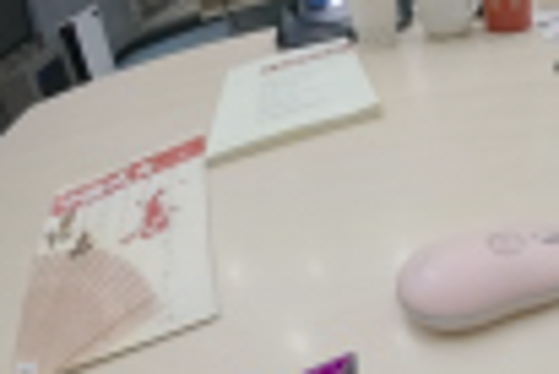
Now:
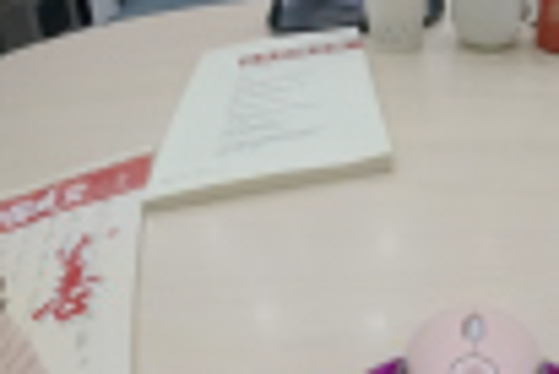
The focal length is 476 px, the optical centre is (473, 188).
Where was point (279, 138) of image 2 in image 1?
[300, 108]
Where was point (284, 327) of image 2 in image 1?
[316, 204]
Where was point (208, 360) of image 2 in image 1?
[265, 230]
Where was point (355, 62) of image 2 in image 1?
[348, 57]
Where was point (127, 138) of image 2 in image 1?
[178, 130]
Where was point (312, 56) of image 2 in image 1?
[315, 59]
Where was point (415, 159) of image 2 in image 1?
[397, 108]
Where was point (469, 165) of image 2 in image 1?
[435, 106]
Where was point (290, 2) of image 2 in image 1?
[291, 26]
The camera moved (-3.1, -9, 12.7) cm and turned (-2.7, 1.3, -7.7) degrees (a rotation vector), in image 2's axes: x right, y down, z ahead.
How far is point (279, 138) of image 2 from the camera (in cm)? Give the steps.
Match in image 1: (300, 108)
Lens distortion: too large to triangulate
Depth ≈ 32.5 cm
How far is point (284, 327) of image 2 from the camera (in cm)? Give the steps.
Match in image 1: (316, 204)
Lens distortion: too large to triangulate
Depth ≈ 21.6 cm
